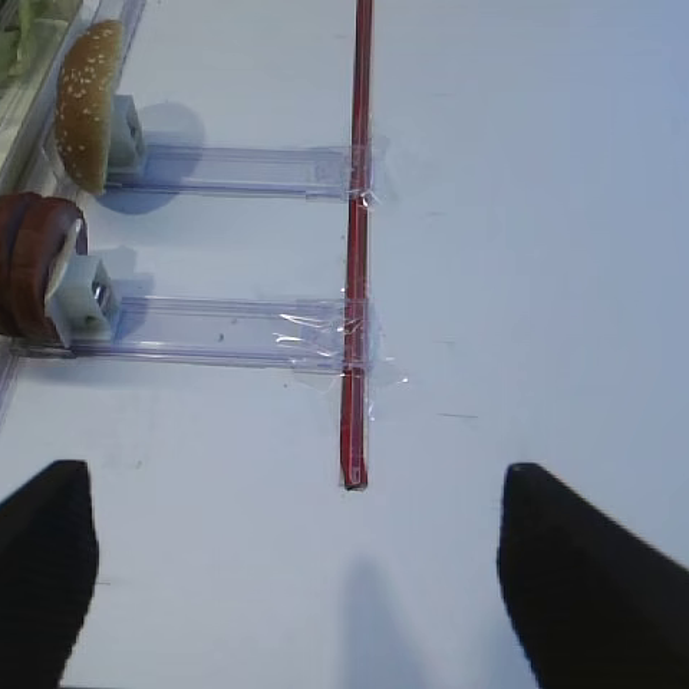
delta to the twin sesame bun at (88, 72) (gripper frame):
0.097 m left; 0.062 m up; 0.253 m forward
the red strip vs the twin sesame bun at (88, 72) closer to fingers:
red strip
